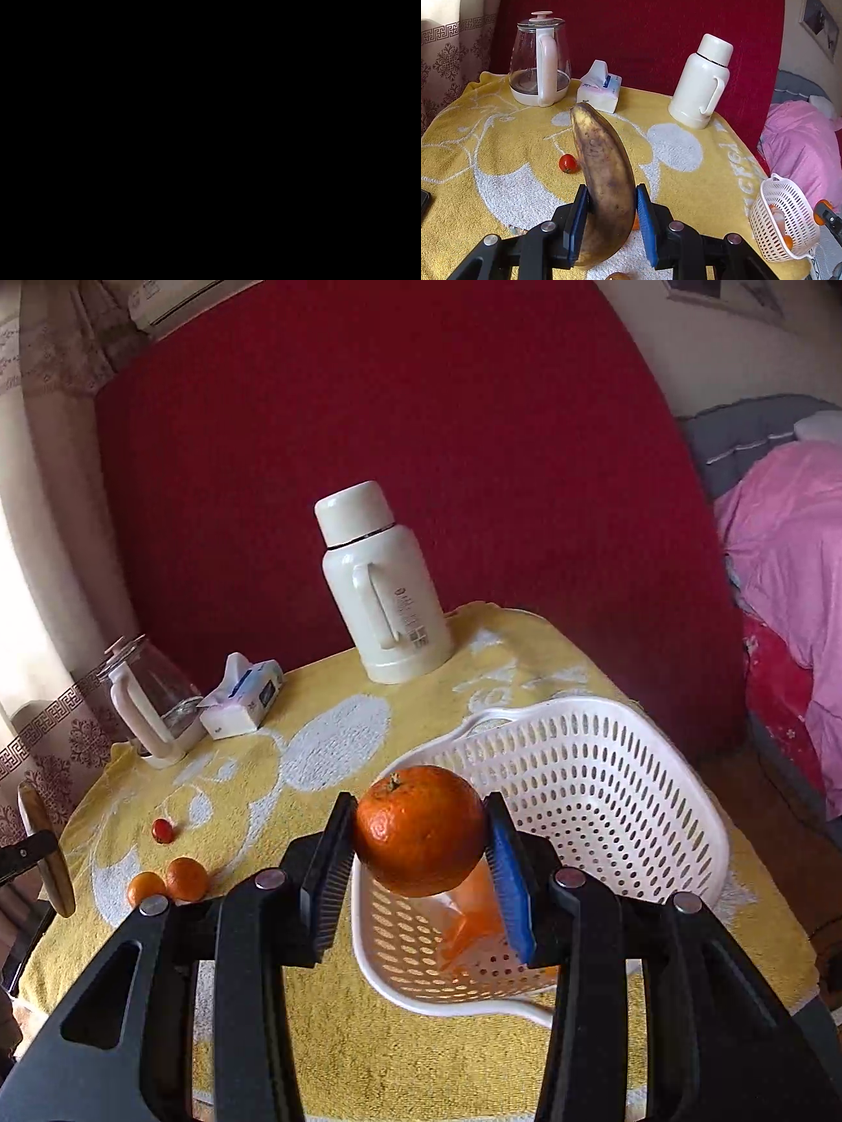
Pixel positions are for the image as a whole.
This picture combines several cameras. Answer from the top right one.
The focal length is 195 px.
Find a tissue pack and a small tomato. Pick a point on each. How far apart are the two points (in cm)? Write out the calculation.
Tissue pack: at (600, 87), depth ≈ 43.4 cm
Small tomato: at (567, 163), depth ≈ 28.3 cm
Gap in the image plane ≈ 15.9 cm
Depth gap = 43.4 − 28.3 = 15.1 cm
Distance = √(gap in the image plane² + depth gap²) = √(15.9² + 15.1²) = 21.9 cm
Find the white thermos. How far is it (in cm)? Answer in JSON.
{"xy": [704, 82], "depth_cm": 41.7}
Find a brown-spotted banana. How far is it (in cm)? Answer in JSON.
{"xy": [604, 184], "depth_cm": 11.3}
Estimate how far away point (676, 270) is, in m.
0.055
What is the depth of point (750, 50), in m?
0.873
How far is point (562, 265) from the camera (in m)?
0.066
